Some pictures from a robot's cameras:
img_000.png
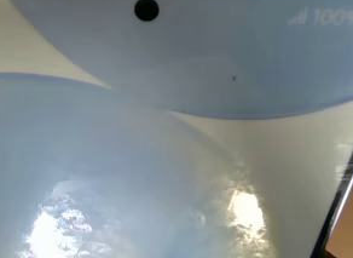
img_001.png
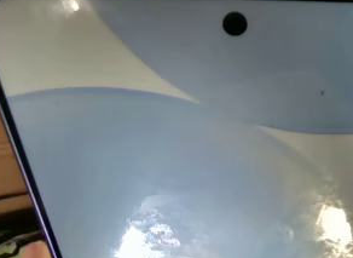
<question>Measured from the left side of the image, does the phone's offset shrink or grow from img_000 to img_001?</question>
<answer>grow</answer>
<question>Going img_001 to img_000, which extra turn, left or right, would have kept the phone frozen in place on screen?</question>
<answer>left</answer>
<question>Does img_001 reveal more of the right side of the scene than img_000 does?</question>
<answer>no</answer>
